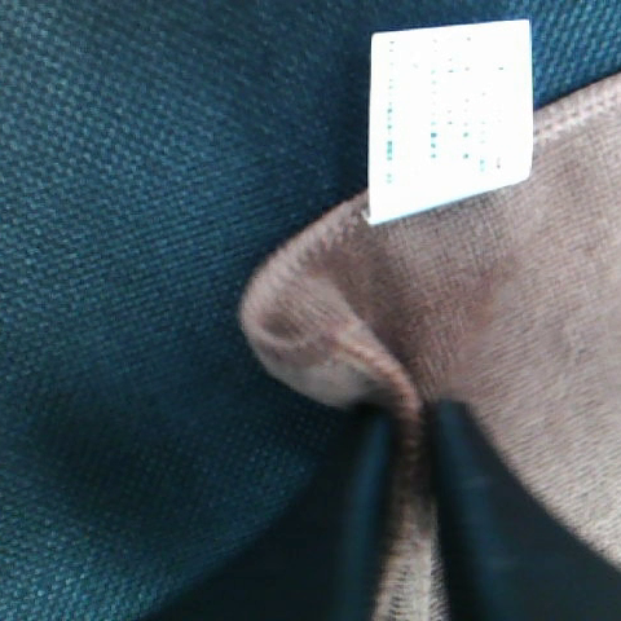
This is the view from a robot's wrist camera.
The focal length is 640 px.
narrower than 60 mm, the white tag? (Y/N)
Y
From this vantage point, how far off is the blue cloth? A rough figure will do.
110 mm
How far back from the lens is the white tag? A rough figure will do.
110 mm
